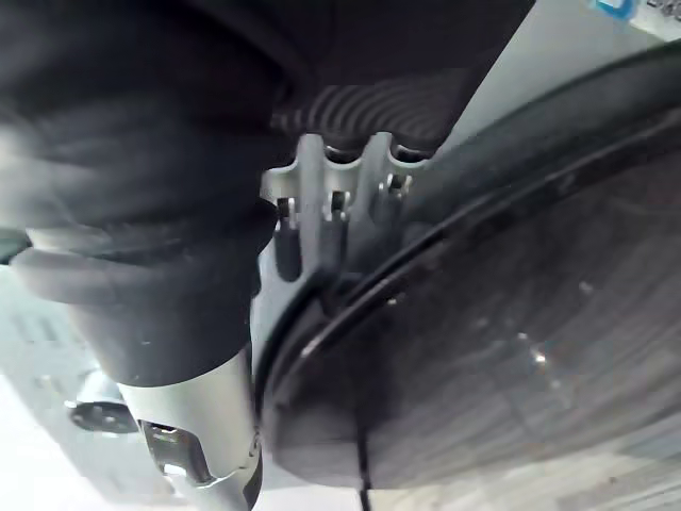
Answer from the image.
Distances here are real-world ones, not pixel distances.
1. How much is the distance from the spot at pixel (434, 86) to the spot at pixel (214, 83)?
4.5 cm
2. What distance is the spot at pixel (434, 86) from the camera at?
6.5 cm
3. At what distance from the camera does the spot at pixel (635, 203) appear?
12.4 cm
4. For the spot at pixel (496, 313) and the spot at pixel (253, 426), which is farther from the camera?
the spot at pixel (496, 313)
